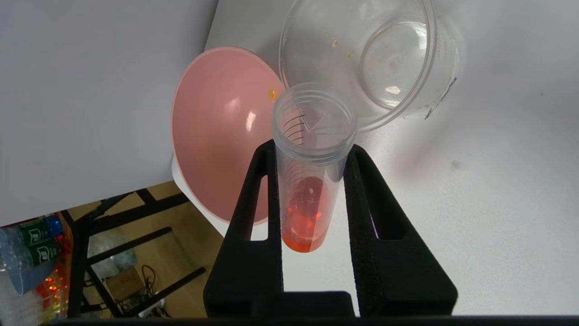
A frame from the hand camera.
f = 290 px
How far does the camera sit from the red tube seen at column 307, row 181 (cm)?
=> 11.6 cm
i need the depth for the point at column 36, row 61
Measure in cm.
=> 23.4 cm
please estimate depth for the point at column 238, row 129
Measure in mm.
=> 315 mm
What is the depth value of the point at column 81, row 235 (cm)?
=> 79.7 cm
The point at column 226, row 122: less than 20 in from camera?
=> yes
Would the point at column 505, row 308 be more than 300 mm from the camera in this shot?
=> no
